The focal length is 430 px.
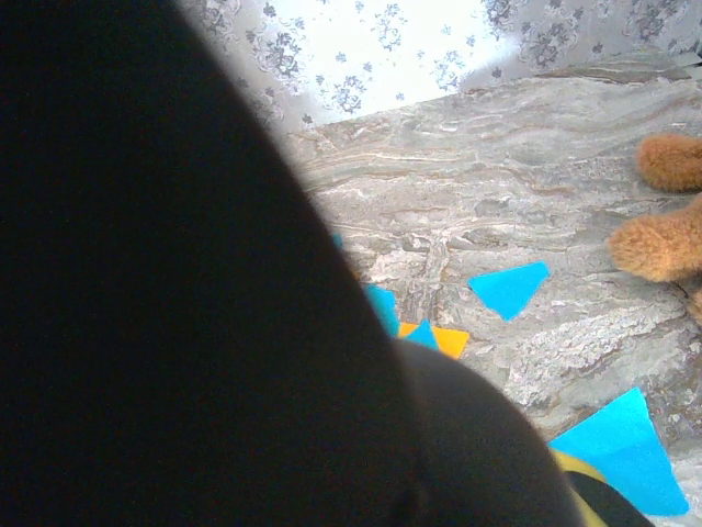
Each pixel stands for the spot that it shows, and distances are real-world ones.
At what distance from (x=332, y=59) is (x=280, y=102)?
0.264 feet

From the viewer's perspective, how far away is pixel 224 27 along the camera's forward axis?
43.4 cm

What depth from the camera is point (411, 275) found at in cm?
38.2

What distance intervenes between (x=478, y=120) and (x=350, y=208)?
0.597 feet

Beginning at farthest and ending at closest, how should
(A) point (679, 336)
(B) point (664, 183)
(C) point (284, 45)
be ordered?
1. (C) point (284, 45)
2. (B) point (664, 183)
3. (A) point (679, 336)

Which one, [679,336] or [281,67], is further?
[281,67]

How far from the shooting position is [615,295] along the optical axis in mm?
331

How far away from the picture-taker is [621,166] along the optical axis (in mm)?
402

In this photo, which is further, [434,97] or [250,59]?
[434,97]

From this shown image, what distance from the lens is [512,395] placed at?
0.306 metres

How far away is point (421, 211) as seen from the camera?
42.2 cm

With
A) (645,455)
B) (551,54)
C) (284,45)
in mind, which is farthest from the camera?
(551,54)

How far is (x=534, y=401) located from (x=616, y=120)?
0.316 m

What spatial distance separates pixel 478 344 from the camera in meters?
0.333

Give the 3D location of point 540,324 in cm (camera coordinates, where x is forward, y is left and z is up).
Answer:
(33.1, -14.6, -4.7)

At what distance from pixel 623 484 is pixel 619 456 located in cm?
1.6

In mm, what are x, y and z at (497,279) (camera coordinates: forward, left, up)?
(361, -122, -13)

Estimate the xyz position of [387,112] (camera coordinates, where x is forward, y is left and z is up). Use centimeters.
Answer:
(52.4, -4.3, 18.6)

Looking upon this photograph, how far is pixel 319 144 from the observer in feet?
1.694

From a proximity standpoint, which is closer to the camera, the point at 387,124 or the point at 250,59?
the point at 250,59

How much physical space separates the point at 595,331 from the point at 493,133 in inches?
9.56

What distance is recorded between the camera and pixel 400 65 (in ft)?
1.589

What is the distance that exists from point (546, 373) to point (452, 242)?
140 mm
